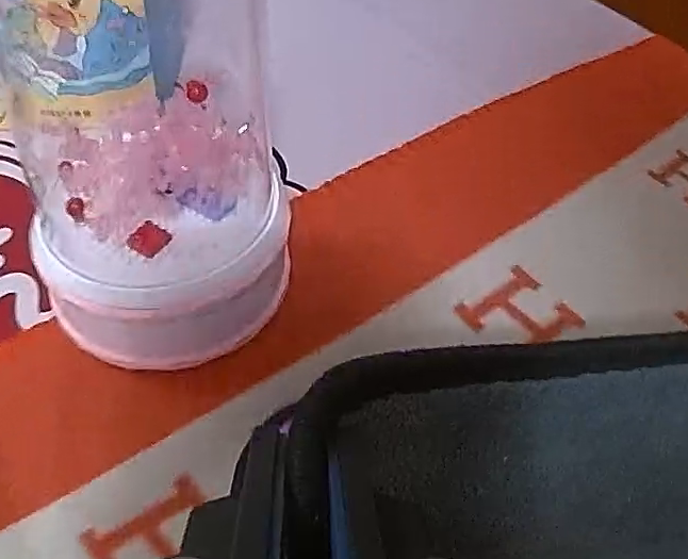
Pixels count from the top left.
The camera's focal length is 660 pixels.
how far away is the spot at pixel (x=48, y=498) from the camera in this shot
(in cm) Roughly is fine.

~21 cm

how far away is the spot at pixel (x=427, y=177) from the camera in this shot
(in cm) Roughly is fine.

~34 cm

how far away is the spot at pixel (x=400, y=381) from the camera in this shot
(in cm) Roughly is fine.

~15 cm

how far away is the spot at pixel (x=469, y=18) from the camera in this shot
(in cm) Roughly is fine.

~47 cm

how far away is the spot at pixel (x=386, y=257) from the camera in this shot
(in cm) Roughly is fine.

~30 cm

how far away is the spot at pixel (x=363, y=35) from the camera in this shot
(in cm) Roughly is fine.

~43 cm

